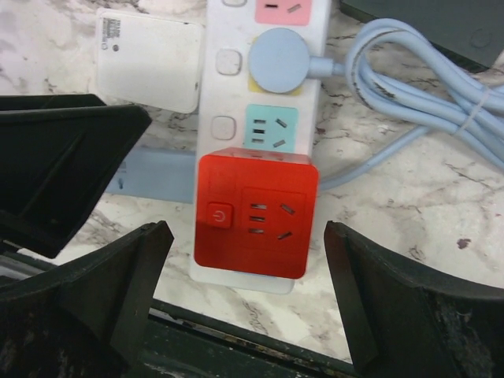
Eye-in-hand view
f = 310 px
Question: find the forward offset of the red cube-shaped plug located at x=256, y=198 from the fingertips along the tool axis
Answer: 13 mm.

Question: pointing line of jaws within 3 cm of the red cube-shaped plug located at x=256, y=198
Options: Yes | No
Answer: Yes

